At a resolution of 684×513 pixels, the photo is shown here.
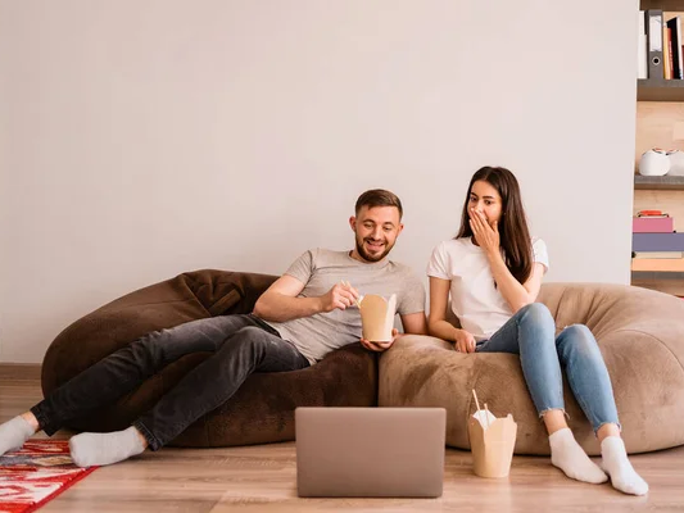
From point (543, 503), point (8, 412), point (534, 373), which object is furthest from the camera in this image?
point (8, 412)

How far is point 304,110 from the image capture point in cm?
382

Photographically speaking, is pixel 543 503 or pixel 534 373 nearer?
pixel 543 503

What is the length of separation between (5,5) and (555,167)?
2569mm

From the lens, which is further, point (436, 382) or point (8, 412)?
point (8, 412)

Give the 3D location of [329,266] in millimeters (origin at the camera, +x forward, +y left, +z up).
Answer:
(3033, 46, -34)

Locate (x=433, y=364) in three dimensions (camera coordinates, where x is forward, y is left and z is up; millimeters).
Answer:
(2654, -282, -336)

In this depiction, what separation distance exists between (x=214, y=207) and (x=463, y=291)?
1.36 m

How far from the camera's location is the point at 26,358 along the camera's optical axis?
12.8ft

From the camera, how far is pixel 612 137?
3.79 metres

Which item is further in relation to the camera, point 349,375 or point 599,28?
point 599,28

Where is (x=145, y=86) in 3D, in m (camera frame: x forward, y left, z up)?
(3.85, 0.89, 0.77)

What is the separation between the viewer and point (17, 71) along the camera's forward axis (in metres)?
3.86

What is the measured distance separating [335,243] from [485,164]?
753mm

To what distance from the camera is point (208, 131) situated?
3.84 metres

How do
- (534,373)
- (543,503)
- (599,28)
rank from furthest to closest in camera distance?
(599,28)
(534,373)
(543,503)

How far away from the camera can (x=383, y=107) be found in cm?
381

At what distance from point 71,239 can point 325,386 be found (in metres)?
1.69

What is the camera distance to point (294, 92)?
3.83 metres

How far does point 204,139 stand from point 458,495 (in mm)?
2256

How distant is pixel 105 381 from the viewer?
248cm

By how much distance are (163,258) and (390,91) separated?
1266mm

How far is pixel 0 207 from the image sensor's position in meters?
3.87
